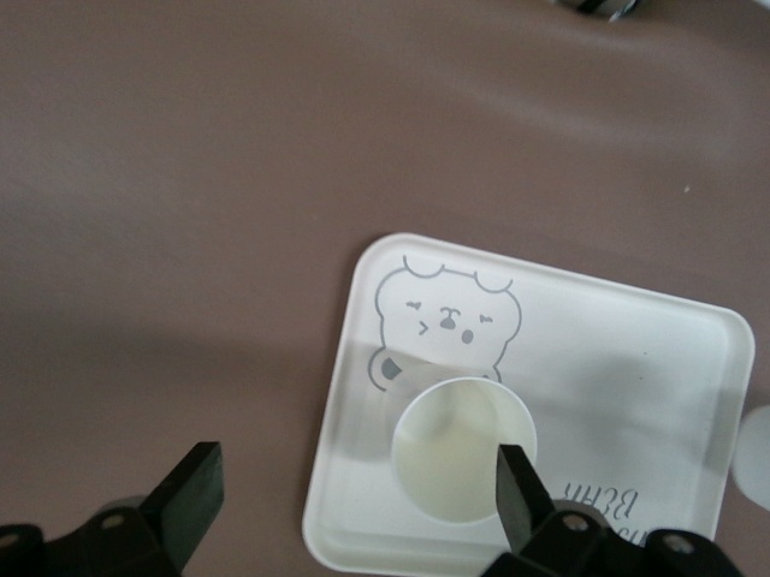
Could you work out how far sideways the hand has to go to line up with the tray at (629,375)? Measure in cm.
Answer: 18.5 right
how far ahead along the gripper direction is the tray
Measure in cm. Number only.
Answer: 17.3
